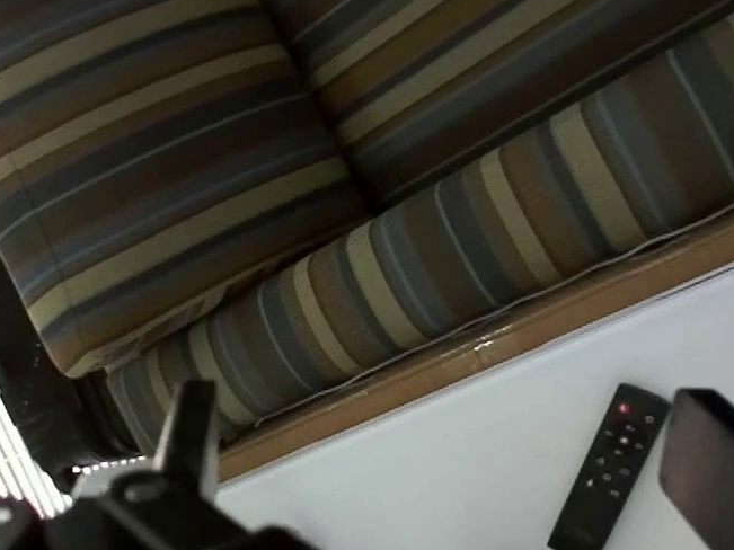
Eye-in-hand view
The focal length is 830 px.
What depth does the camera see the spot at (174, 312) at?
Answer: About 813 millimeters
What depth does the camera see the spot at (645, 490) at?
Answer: About 651 millimeters
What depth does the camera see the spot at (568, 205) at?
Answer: About 705 millimeters
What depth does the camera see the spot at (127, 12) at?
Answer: About 848 millimeters
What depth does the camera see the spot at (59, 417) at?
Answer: About 1167 millimeters
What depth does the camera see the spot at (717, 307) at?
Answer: About 614 millimeters
